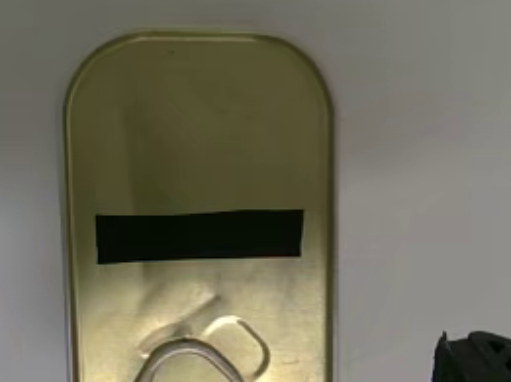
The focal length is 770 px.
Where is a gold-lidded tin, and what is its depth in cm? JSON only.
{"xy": [196, 132], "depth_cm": 15.8}
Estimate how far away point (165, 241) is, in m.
0.16
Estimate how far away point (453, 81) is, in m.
0.21
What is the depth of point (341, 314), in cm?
21.3
